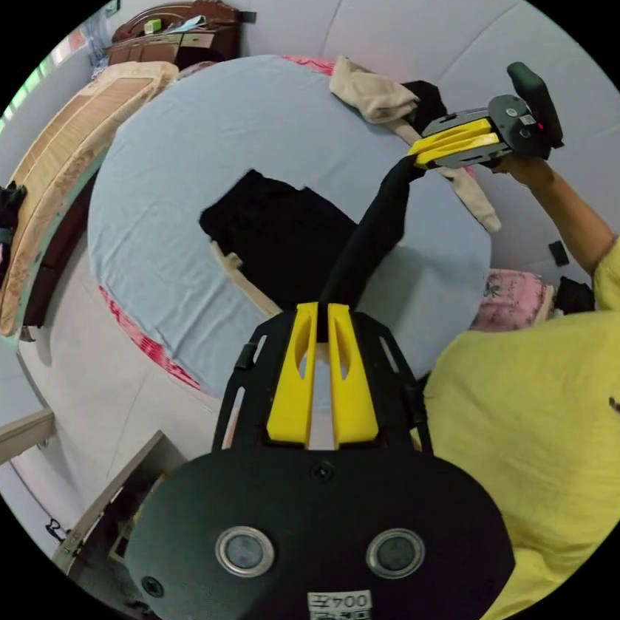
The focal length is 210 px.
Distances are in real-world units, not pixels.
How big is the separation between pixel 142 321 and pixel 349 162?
666mm

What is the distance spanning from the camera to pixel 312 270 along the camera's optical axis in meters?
0.447

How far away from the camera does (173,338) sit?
1.282 ft

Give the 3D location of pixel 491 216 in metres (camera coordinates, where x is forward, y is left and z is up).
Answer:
(0.553, -0.682, 0.360)

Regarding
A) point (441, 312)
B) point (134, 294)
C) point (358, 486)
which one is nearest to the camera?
point (358, 486)

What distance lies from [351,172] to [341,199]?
4.20 inches

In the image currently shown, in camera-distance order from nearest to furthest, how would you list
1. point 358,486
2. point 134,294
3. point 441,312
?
point 358,486
point 134,294
point 441,312

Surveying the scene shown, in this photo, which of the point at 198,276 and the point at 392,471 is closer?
the point at 392,471

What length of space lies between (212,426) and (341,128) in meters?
1.697

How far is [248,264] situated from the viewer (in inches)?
16.23

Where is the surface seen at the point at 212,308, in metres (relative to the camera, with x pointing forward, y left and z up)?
(0.413, 0.206, 0.003)

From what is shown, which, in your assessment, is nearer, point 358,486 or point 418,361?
point 358,486

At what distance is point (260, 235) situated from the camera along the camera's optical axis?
0.425 metres

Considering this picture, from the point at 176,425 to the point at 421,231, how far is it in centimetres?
174.3

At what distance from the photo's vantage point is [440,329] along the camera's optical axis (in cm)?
51.8

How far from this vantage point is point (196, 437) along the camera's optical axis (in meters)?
1.177

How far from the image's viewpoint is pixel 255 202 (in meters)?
0.423

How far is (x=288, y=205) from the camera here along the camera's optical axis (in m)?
0.437

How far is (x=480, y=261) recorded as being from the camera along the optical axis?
57.5 centimetres

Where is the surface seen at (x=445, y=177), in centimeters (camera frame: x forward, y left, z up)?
(57.4, -49.7, 49.3)

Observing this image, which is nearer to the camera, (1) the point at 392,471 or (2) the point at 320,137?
(1) the point at 392,471

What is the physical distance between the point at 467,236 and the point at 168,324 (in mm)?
915

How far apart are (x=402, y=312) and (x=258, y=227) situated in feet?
1.310
